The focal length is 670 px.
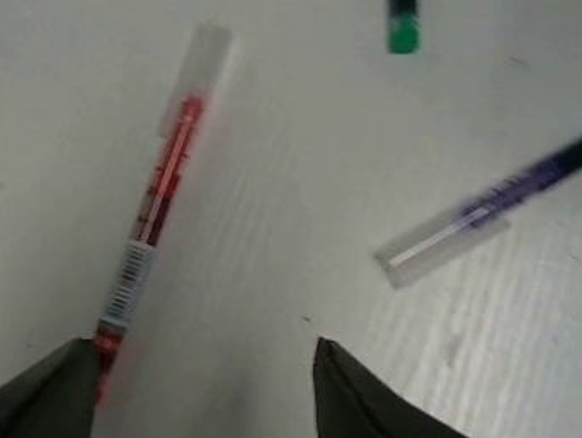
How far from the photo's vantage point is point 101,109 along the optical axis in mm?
246

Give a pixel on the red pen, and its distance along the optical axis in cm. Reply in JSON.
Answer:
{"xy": [155, 215], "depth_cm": 23.4}

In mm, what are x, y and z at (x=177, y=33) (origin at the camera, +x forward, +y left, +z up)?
(252, 42, 68)

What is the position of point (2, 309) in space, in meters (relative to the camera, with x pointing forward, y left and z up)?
(0.232, 0.105, -0.033)

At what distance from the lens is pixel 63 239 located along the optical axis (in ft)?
0.78

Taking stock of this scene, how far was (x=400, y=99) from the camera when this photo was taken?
245mm

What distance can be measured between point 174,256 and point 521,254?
0.12m

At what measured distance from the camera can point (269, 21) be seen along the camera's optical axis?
252 millimetres

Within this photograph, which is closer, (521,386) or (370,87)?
(521,386)

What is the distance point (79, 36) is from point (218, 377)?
0.14 m

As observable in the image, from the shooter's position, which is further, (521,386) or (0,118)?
(0,118)

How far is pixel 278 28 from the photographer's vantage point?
0.825 ft

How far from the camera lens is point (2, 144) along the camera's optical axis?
244 mm

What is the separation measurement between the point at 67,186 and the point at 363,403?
17.0 centimetres

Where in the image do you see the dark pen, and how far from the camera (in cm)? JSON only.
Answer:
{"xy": [572, 157], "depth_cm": 23.4}

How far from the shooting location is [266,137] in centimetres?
24.3

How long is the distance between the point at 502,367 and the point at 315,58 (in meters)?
0.13

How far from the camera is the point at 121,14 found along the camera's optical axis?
254 millimetres
